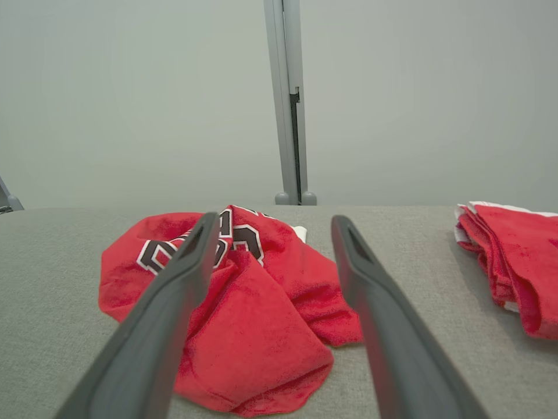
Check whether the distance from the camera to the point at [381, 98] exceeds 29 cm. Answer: Yes.
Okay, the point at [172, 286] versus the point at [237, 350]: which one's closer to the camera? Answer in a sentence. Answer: Between the point at [172, 286] and the point at [237, 350], the one that comes first in depth is the point at [172, 286].
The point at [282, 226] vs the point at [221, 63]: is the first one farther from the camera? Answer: No.
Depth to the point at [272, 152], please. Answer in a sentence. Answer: Measured from the camera, the point at [272, 152] is 69.2 cm away.
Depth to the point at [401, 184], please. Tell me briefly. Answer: The depth at the point at [401, 184] is 67.1 cm.
